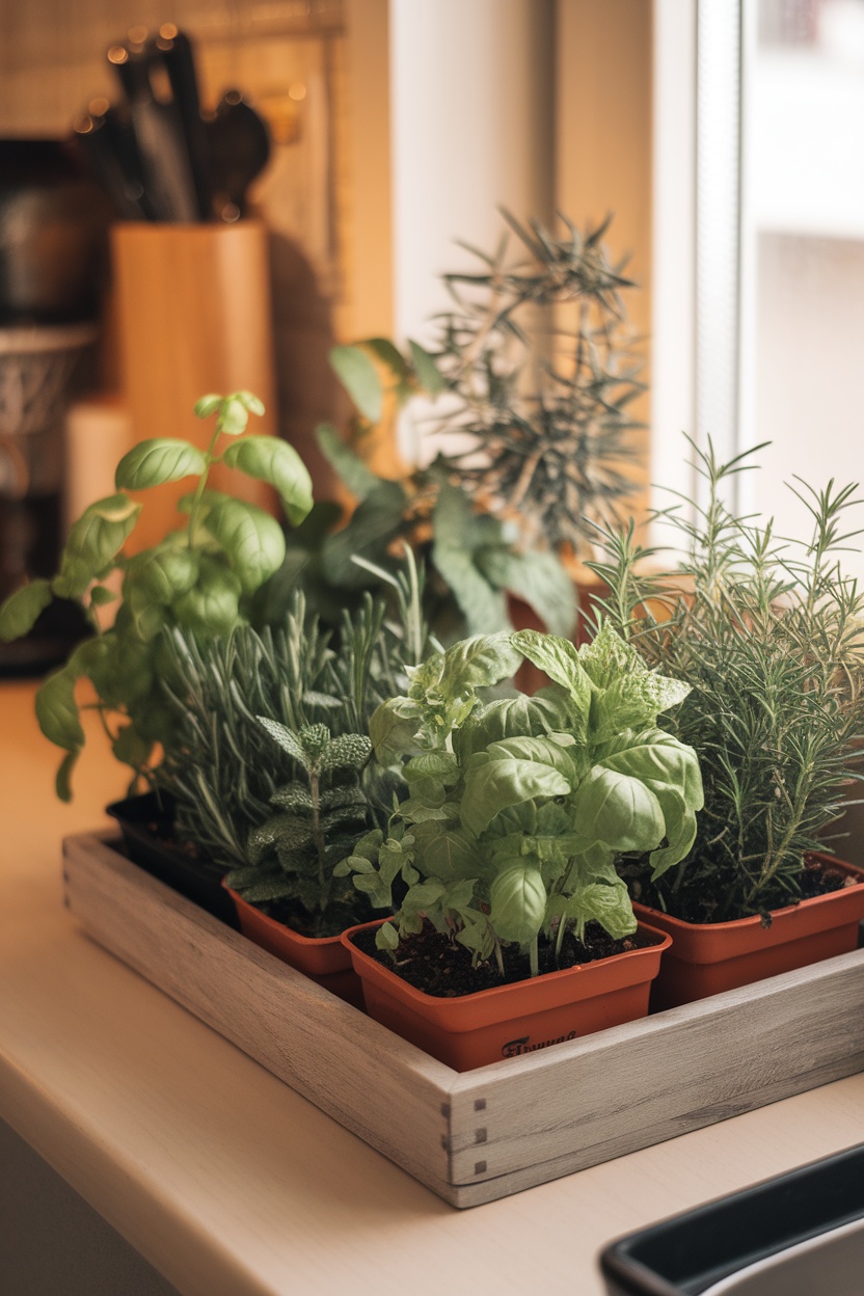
A grasp on the wooden knife block requires a jaw opening of about 9.7 cm.
To fit around the basil plant @ <527, 794>, the fingers should spread 12.8 cm.
The straight-line distance between the pot rim @ <511, 986> and the weathered wood tray side @ <266, 1009> is 12.9 cm.
At its longest, the pot rim @ <511, 986> measures roughly 11.3 cm.
